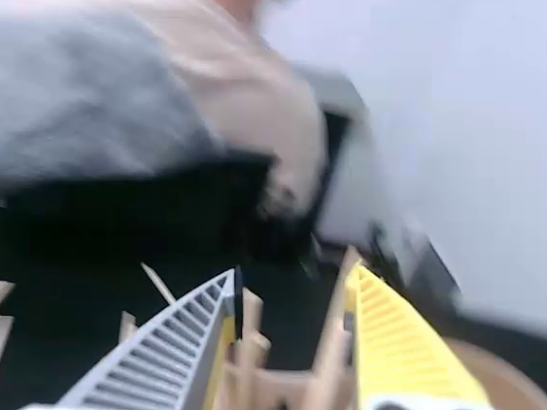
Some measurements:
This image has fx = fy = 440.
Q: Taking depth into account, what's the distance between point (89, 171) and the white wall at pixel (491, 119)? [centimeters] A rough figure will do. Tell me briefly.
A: Around 101 cm.
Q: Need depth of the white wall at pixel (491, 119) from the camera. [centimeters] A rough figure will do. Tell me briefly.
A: Somewhere near 110 cm.
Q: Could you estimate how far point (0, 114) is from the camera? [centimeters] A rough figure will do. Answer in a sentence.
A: The camera is 37 cm from point (0, 114).
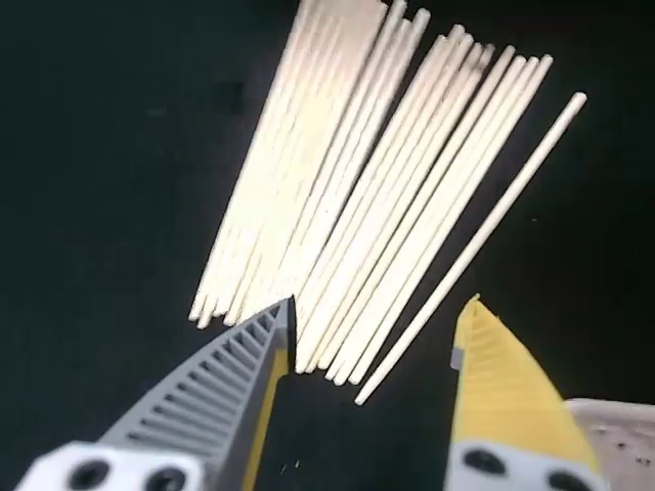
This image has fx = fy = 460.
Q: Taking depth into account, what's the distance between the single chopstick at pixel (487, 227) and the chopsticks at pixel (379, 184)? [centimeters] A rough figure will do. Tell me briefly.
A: Around 6 cm.
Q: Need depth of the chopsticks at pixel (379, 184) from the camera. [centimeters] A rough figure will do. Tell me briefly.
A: Somewhere near 25 cm.
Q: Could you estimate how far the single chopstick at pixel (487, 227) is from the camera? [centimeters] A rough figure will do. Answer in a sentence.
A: The camera is 24 cm from the single chopstick at pixel (487, 227).
